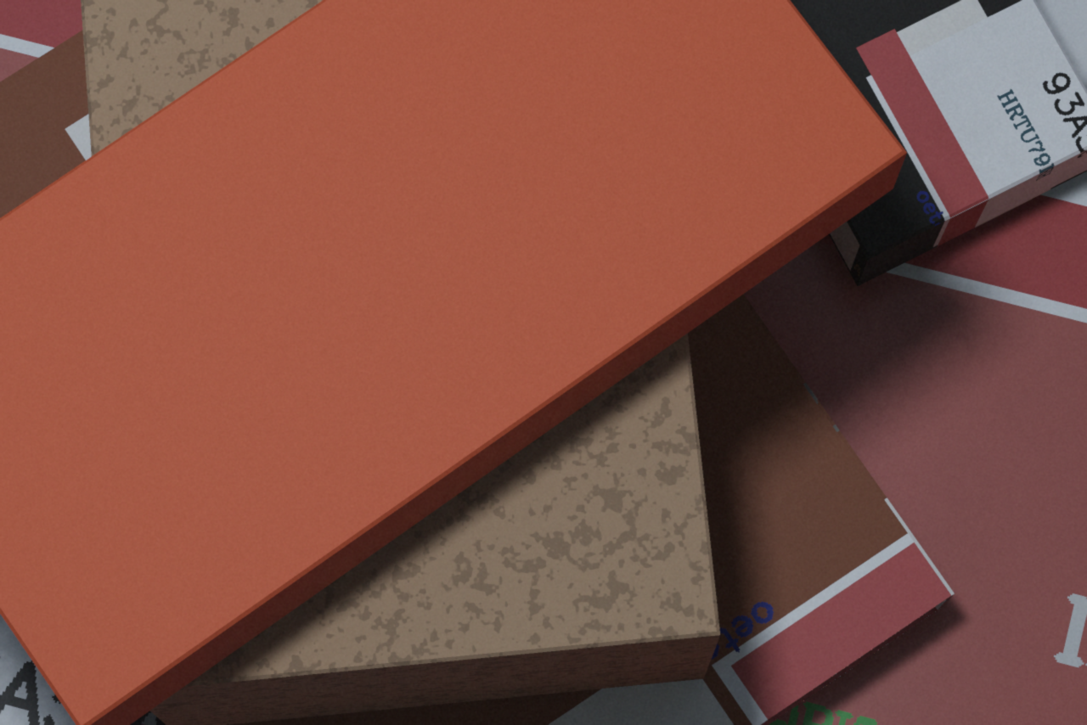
At what distance from the camera does the spot at pixel <781, 278> appear in cm? Roughly is fine.

84 cm

From this vantage point, how far off is the spot at pixel <890, 544> in cm? Roughly is fine.

80 cm

depth from camera for the spot at pixel <838, 722>
[cm] Roughly is fine.

81 cm

What's the distance from my viewpoint to the spot at pixel <76, 28> in cm? Roughly is fine.

85 cm

Please report the distance between the lens and the spot at pixel <493, 530>. [cm] Roughly is fine.

71 cm

Would you say the spot at pixel <50, 424> lies more than 35 cm from where the camera is? True or false?

True

Find the real distance, not the image one, between the spot at pixel <233, 107> and the spot at pixel <493, 530>. [cm] Roughly is fine.

11 cm

